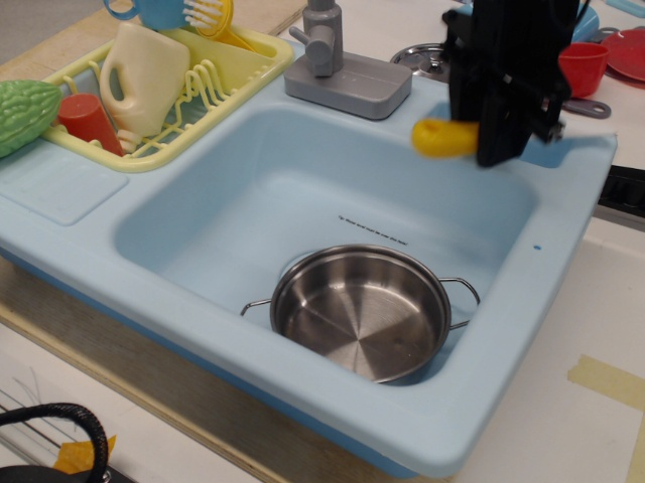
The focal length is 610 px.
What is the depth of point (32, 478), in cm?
26.3
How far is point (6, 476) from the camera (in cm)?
26.4
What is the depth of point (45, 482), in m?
0.26
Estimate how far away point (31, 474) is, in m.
0.26
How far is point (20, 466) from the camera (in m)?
0.27
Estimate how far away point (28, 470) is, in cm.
26.6
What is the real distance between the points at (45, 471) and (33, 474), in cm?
0.5
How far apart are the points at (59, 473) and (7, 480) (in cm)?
2.2
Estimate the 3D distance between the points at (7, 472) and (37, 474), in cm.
1.4
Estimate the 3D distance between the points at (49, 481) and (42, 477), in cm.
0.4
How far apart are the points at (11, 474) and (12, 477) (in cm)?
0.2
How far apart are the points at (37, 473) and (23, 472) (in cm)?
0.6
